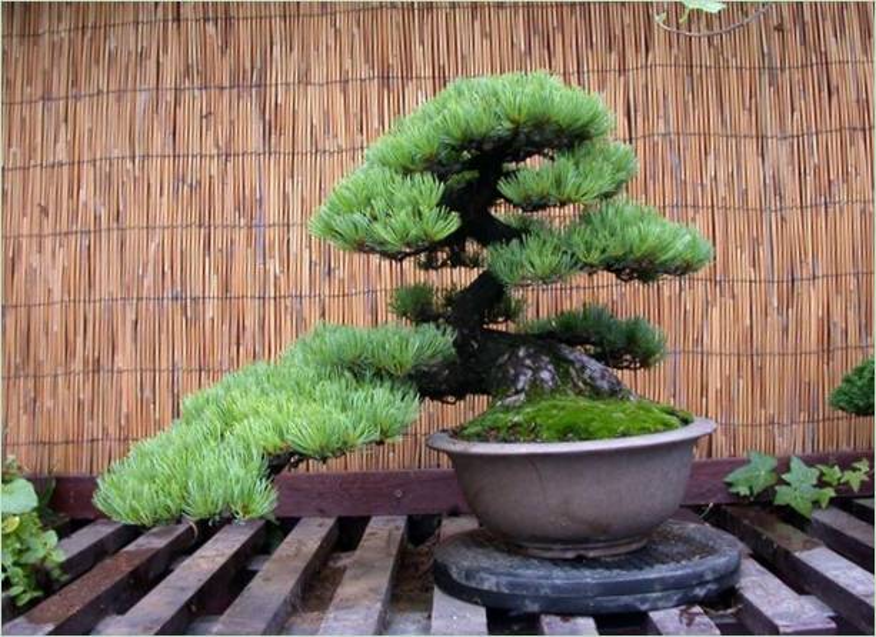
Which is more close to camera, the ceramic bonsai pot at <576, 490> or point <808, 150>? Answer in a sentence.
Answer: The ceramic bonsai pot at <576, 490> is the nearer one.
Estimate how far from the lens the horizontal wooden beam is. Answer in meters. Answer in a sentence.
Answer: I'd say 2.09 meters.
Is point <520, 487> or point <869, 213> the nearer one? Tell me briefly.
Answer: Point <520, 487>, by the look of it.
Are the camera and the pot rim less than 2 meters apart? Reply YES or NO.
Answer: YES
